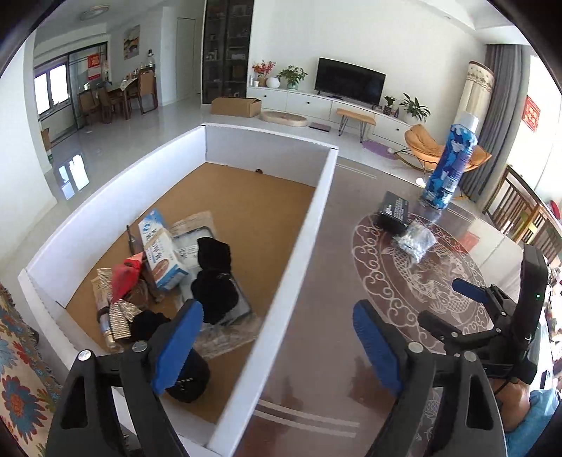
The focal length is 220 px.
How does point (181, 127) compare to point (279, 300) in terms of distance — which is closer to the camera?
point (279, 300)

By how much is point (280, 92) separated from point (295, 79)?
0.289m

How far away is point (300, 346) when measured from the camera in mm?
230

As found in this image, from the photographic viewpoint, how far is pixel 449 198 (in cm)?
44.3

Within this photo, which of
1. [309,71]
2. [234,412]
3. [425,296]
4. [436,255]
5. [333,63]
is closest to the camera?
[234,412]

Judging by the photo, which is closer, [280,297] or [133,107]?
[280,297]

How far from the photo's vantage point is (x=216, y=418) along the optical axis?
0.160 meters

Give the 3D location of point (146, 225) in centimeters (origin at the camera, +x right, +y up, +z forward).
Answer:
(-20.0, 2.8, 29.3)

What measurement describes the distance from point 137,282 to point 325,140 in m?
2.376

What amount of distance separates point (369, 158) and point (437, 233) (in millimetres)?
1856

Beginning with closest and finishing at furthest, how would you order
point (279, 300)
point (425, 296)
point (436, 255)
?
point (279, 300)
point (425, 296)
point (436, 255)

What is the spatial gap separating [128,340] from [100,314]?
0.056 m

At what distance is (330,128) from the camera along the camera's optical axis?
2.456m

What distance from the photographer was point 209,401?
0.173 m

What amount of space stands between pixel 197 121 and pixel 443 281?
3.036 metres

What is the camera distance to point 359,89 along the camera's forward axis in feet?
7.032

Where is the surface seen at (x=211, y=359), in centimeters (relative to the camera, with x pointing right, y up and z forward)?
(-6.9, -12.6, 20.5)

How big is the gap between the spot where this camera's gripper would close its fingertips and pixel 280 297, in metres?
0.030

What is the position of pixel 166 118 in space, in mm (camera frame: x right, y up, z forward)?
(-1672, 1920, 2620)

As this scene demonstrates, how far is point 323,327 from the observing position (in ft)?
0.814

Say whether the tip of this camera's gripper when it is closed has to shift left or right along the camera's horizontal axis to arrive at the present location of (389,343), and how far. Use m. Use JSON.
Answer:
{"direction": "right", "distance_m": 0.046}

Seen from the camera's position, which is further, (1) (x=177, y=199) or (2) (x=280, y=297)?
(1) (x=177, y=199)

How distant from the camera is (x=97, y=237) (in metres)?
0.257

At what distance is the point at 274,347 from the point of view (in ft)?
0.434

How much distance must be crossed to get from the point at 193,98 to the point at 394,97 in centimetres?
383.1

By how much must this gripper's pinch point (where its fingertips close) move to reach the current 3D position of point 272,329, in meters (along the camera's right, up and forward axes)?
(-0.002, -0.024, 0.011)

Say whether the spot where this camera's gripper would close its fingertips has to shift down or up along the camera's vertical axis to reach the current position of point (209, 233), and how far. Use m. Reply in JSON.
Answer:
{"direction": "up", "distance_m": 0.051}
